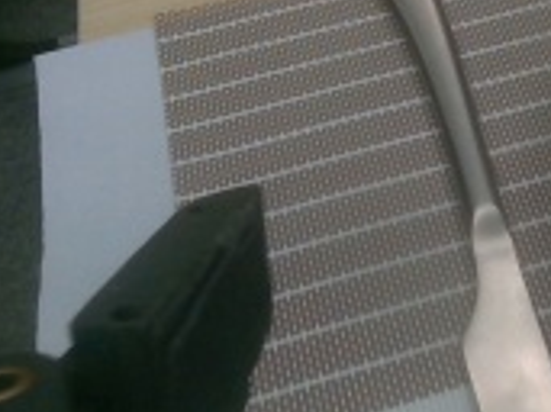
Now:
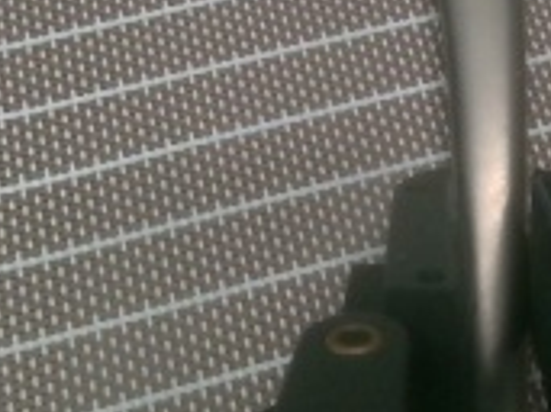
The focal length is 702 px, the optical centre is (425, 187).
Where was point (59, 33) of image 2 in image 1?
[235, 114]
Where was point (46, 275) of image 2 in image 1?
hidden
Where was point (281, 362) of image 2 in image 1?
[359, 272]
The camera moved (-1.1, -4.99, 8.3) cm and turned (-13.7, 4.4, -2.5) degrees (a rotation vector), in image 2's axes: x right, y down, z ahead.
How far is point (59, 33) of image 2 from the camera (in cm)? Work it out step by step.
In image 1: (235, 114)
Lens distortion: small
Corrected for the turn = (235, 114) rotated by (13.7, -4.4, 2.5) degrees = (170, -78)
Disparity in x = 170 - 59 = 111 px
Pixels from centre = 170 - 425 = -255 px
Depth = (focal length * move right - pixels from centre * move ahead) / disparity = (702 * (-1.1) - (-255) * 8.3) / 111 = (-772.2 - (-2116.5)) / 111 = 1344.3 / 111 = 12.1 cm
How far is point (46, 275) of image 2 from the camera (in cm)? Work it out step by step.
In image 1: hidden, so can't triangulate
Depth by eye ~ 10.8 cm
